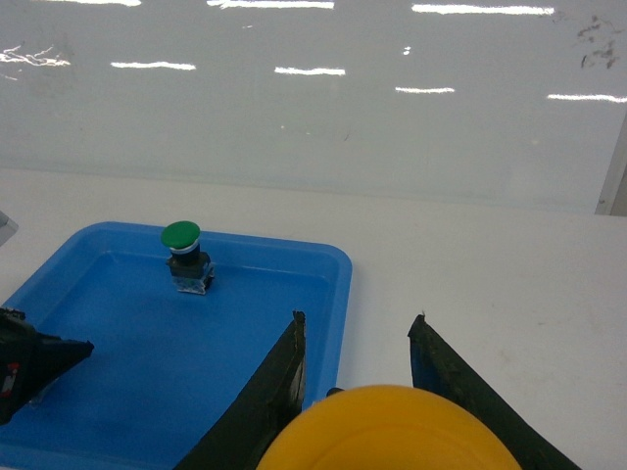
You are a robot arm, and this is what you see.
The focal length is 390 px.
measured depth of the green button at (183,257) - 0.383 meters
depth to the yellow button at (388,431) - 0.061 meters
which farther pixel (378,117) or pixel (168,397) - pixel (378,117)
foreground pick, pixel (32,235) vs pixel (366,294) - pixel (366,294)
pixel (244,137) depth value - 0.579 meters
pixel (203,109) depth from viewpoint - 0.570 meters
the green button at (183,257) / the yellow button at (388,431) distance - 0.353 meters
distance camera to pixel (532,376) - 0.348 meters
